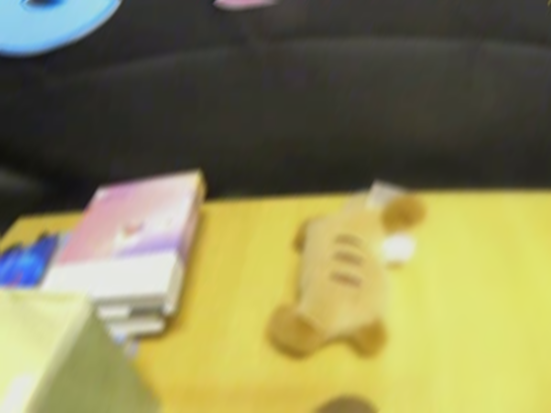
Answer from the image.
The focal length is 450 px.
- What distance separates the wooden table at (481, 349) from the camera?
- The depth is 393 mm.
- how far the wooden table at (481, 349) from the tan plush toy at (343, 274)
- About 168 mm.
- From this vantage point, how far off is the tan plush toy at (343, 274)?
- I'd estimate 430 mm.
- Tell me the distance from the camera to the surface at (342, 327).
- The camera is 405 mm from the surface at (342, 327).
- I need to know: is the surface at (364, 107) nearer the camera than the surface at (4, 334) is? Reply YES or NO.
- NO
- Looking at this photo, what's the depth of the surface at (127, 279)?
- 422 mm.
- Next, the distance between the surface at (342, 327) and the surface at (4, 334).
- Around 341 mm, point to point.
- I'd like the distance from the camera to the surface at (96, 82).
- I'd estimate 656 mm.
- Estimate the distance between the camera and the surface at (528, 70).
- Somewhere near 606 mm.
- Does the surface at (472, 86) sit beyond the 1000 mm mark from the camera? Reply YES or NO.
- NO
